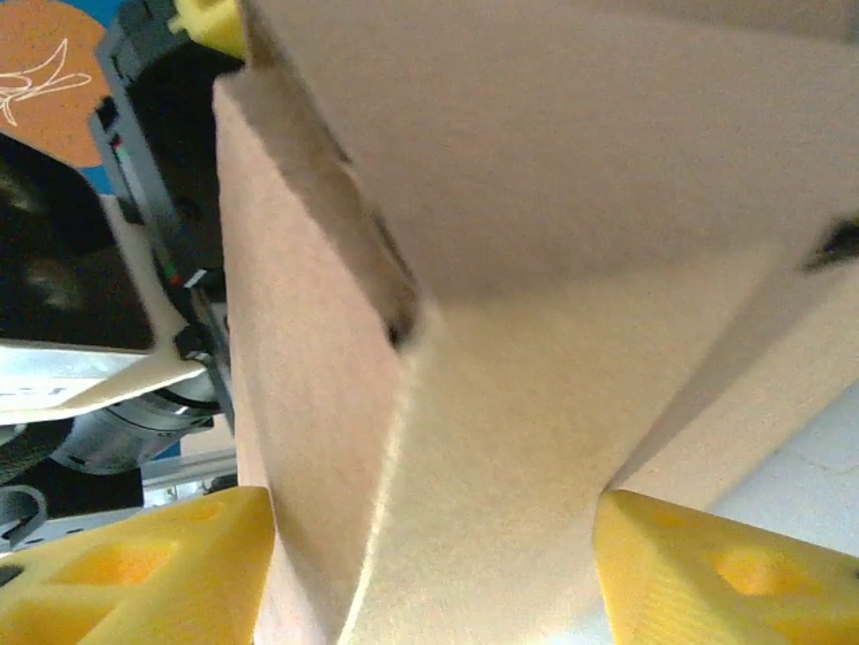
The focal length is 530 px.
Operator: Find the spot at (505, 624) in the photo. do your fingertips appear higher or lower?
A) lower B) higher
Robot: B
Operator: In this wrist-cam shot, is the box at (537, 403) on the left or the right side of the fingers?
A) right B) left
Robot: A
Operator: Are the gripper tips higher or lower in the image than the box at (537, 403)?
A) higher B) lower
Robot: B
